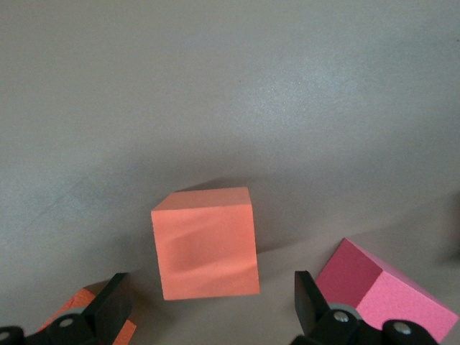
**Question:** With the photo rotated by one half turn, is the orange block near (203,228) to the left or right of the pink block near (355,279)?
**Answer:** right

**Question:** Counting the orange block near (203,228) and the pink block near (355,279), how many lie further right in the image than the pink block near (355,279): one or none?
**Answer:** none

